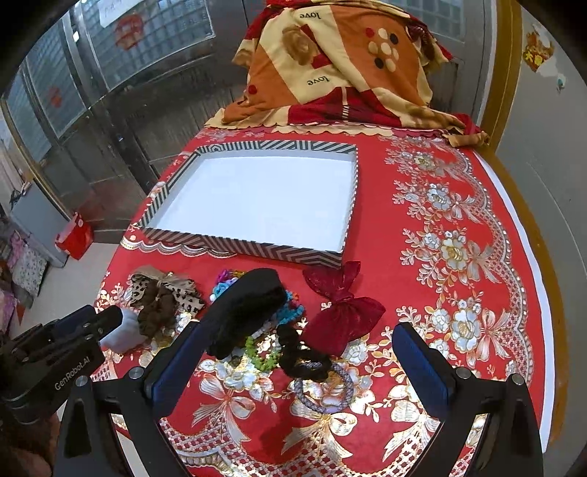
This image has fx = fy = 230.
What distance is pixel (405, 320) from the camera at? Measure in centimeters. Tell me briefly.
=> From the lens, pixel (405, 320) is about 22.6cm away.
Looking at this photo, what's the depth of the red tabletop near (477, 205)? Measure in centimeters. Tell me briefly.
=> Looking through the camera, the red tabletop near (477, 205) is about 29.9cm away.
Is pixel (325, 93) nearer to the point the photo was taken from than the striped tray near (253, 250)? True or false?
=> false
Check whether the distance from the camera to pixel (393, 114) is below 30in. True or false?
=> true
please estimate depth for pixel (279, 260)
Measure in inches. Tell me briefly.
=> Measured from the camera, pixel (279, 260) is 11.2in away.
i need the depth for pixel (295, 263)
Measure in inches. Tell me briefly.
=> Along the camera's viewing axis, pixel (295, 263) is 11.0in out.
